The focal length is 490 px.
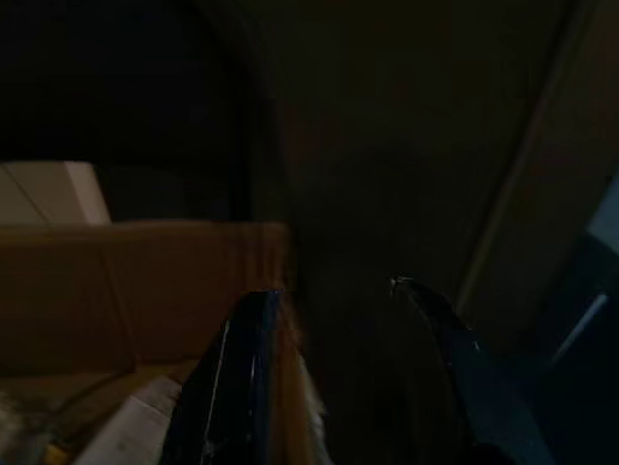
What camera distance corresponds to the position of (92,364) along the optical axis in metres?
0.448

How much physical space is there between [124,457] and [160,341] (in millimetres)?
100

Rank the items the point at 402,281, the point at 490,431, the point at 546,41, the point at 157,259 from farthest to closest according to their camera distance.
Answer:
the point at 157,259 → the point at 546,41 → the point at 402,281 → the point at 490,431

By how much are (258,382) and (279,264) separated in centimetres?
29.4

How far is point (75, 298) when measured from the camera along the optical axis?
39.6 centimetres

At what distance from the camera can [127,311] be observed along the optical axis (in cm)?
41.4

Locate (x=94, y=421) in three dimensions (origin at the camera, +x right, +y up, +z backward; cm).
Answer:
(-18.8, -16.4, -42.4)

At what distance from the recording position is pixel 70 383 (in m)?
0.451

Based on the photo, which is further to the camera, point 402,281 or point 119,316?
point 119,316

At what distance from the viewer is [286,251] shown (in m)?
0.380

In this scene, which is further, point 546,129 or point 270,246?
point 270,246

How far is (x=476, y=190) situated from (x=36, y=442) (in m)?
0.401

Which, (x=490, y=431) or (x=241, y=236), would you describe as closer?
(x=490, y=431)

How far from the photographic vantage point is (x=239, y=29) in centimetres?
44.1

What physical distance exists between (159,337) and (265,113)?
0.231 meters

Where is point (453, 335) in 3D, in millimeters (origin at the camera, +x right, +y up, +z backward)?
(25, -18, -85)

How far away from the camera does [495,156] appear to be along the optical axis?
312mm

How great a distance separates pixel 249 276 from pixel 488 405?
0.354m

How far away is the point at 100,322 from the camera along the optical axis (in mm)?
417

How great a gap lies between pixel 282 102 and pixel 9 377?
35.8 centimetres

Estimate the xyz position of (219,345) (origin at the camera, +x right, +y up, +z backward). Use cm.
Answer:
(-1.6, -1.9, -8.5)

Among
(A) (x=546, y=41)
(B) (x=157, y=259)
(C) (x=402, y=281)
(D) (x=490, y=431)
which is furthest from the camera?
(B) (x=157, y=259)

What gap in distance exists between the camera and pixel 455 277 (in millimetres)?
390
